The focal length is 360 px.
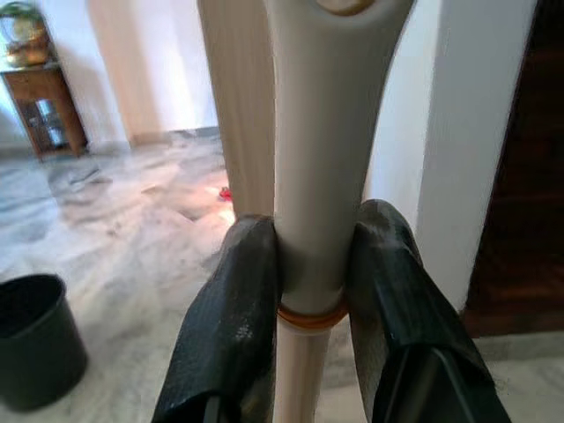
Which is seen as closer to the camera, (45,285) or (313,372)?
(313,372)

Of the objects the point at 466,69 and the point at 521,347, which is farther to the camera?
the point at 521,347

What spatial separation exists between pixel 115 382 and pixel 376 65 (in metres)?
1.10

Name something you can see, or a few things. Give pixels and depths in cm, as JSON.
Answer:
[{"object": "black bin", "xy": [35, 353], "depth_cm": 82.4}]

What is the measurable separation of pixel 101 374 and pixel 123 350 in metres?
0.08

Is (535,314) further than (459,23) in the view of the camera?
Yes

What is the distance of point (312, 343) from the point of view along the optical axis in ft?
0.35

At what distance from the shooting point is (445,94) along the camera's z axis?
0.58 m

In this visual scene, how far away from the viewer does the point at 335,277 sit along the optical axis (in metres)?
0.09

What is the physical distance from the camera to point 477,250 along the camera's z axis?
2.424ft

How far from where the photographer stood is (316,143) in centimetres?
6.9

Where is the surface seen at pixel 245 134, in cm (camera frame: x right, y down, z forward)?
(-11.1, -21.3, 102.7)

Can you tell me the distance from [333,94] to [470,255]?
2.550ft

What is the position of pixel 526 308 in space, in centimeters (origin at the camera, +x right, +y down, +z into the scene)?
(56.9, 23.5, 84.4)

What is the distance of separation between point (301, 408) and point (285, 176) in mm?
97

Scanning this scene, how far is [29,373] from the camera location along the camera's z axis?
83.3 centimetres

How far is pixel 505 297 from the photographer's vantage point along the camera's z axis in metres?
0.87

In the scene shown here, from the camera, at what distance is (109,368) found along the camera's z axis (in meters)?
0.98
